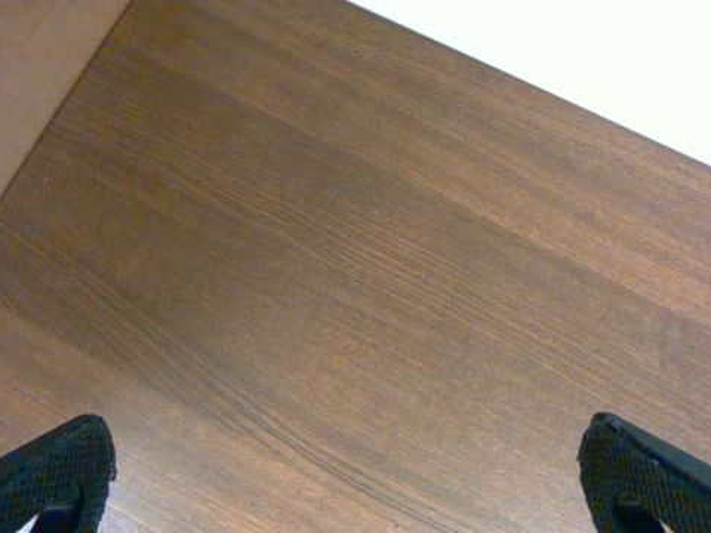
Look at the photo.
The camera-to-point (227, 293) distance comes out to 43.9 centimeters.
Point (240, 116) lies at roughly 47.2 centimeters from the camera.
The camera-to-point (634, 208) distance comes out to 45.8 centimeters.
